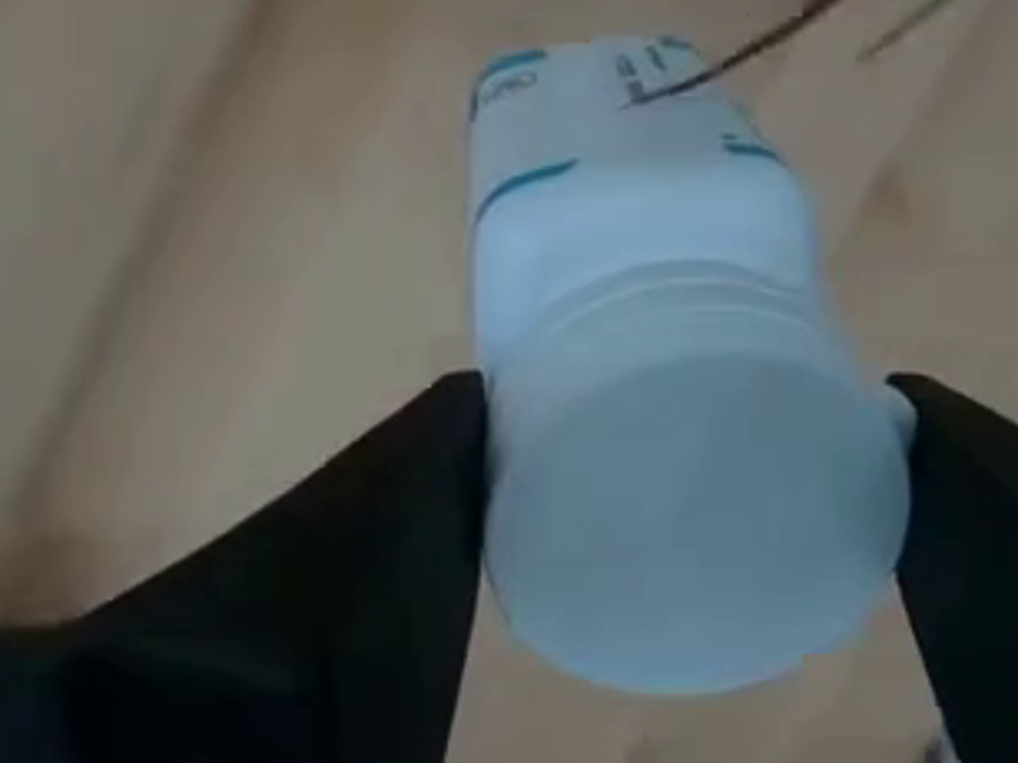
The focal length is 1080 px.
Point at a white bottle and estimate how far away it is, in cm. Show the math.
Location: (698, 505)
Edge pixels: (488, 375), (849, 355)
Size in the image = √((849 - 488)² + (375 - 355)²) = 362 px
Real size ≈ 3.5 cm
Depth = focal length × real size / size in the image = 1080 × 3.5 / 362 = 10.4 cm
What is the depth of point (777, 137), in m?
0.320
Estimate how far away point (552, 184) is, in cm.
11.4
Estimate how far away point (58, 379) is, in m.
0.304
